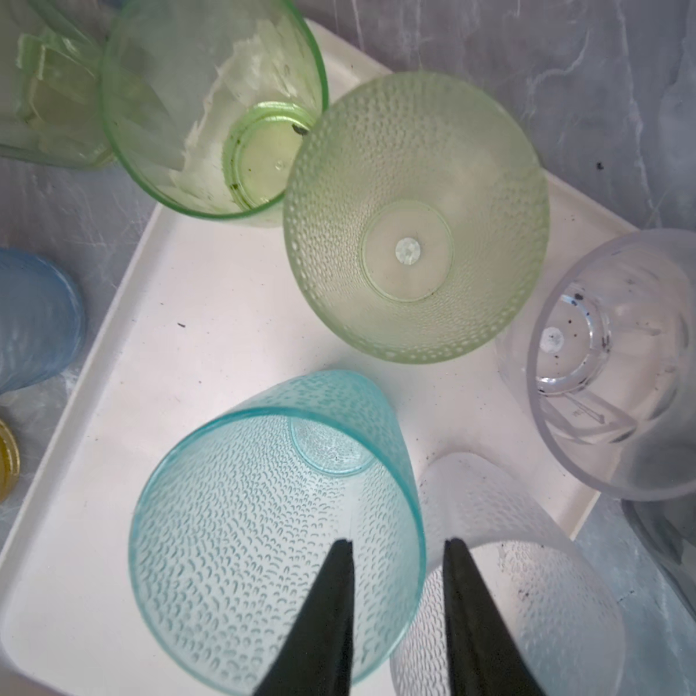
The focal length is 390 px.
What is the lateral distance, with direction, from the gripper tips to the tray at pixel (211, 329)?
a: 4 in left
b: 4 in right
a

Would the hand remain short of the tray following a 3 in forward move along its axis?
a: Yes
b: No
a

